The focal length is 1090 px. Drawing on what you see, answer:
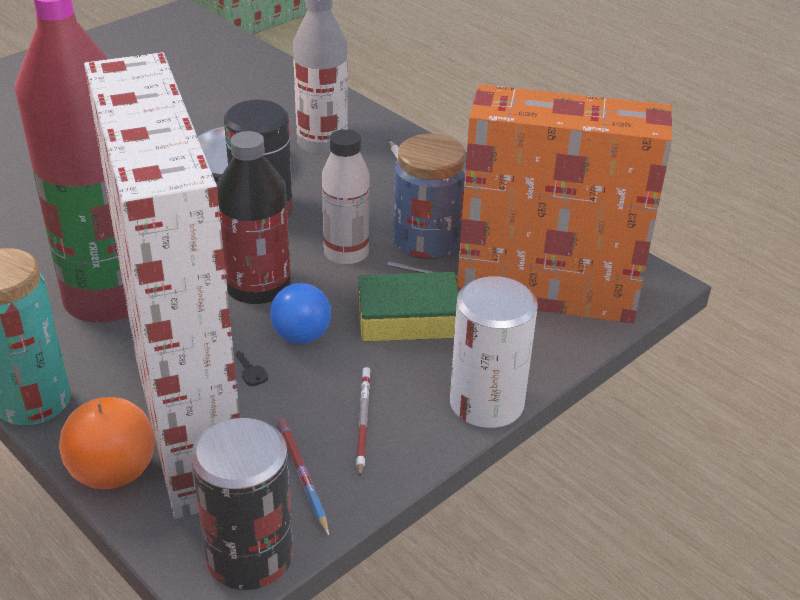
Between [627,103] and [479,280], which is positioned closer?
[479,280]

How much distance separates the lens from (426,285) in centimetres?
104.2

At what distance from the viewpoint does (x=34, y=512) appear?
182.5cm

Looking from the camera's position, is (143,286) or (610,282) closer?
(143,286)

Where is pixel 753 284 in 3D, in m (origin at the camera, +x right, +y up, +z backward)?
(0.766, 0.034, -2.354)

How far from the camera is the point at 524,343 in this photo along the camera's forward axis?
0.888m

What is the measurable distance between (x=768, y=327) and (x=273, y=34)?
68.37 inches

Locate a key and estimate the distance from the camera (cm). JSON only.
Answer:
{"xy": [252, 372], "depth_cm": 98.6}

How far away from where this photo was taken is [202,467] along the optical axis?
0.740 m

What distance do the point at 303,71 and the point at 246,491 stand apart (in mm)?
624

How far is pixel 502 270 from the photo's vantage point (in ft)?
3.431

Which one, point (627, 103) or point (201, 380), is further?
point (627, 103)

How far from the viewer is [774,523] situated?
1843 mm

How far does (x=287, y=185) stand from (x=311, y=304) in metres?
0.209

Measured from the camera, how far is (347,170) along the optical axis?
1056 mm

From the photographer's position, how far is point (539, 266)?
1.035 metres

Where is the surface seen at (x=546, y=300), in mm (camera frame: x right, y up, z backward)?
(143, 0, -1059)

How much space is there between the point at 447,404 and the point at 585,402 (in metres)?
1.142
